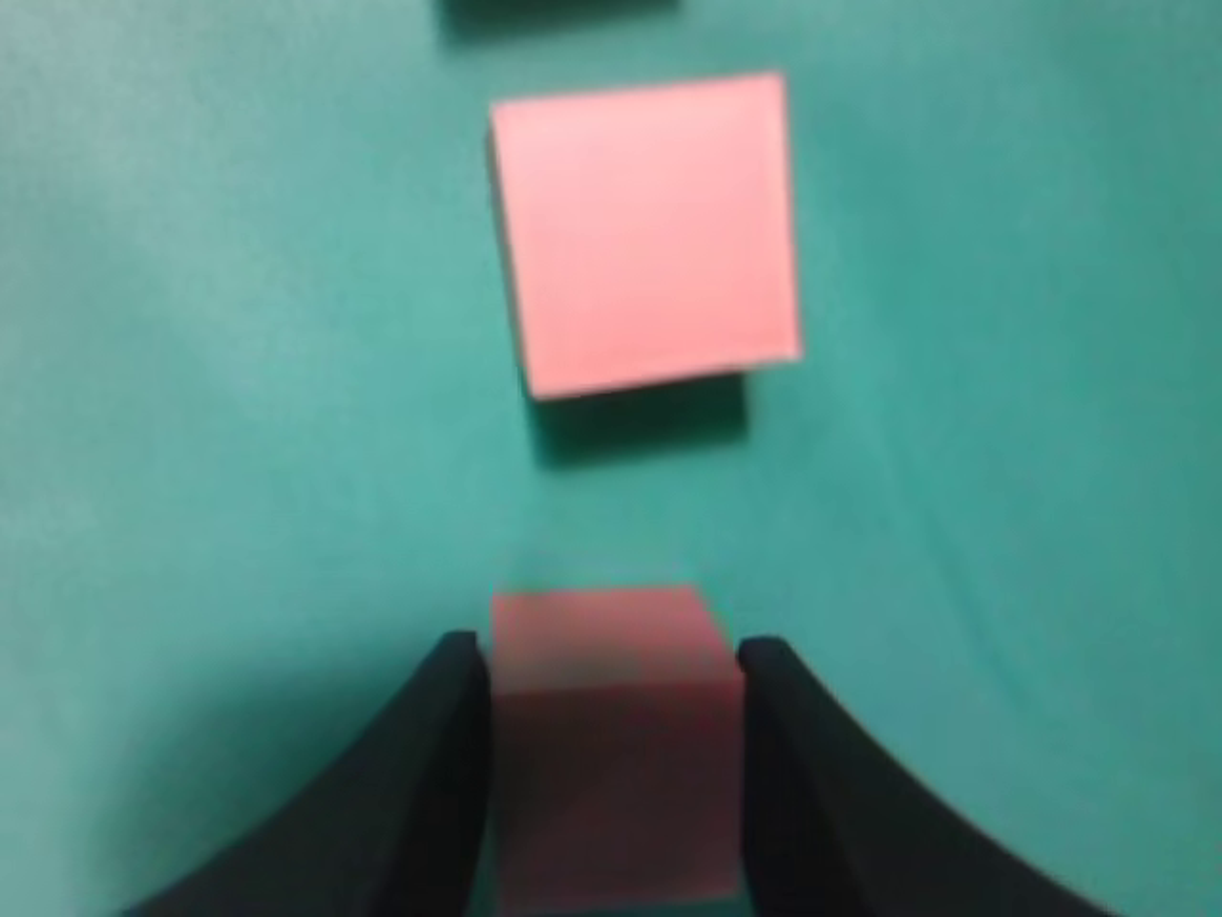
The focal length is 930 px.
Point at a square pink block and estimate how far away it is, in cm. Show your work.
Position in the image: (642, 195)
Opposite edges: (635, 88), (667, 380)
Apparent size = √((667 − 635)² + (380 − 88)²) = 294 px
Actual size ≈ 3.0 cm
Depth = focal length × actual size ÷ apparent size = 930 × 3.0 ÷ 294 = 9.5 cm
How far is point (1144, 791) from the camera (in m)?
0.162
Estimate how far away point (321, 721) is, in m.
0.137
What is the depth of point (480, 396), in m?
0.128
